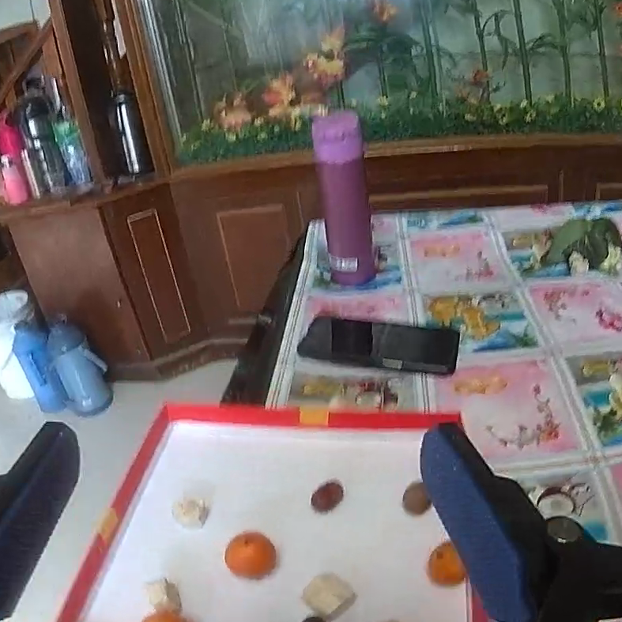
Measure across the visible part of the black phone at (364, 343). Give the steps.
Physical size ≈ 17.0 cm
Edges: (303, 338), (458, 352)
Size in pixels = √((458 - 303)² + (352 - 338)²) = 156 px
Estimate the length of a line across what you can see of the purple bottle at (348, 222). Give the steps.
Physical size ≈ 23.0 cm
Edges: (333, 112), (357, 285)
Size in pixels = √((357 - 333)² + (285 - 112)²) = 175 px
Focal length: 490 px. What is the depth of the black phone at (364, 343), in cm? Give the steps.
Distance = focal length · physical size / size in pixels = 490 · 17.0 / 156 = 53.4 cm
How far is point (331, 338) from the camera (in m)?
0.53
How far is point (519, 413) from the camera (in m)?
0.39
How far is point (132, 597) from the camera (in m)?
0.29
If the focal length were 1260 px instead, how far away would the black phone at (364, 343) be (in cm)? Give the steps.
Distance = focal length · physical size / size in pixels = 1260 · 17.0 / 156 = 137.3 cm
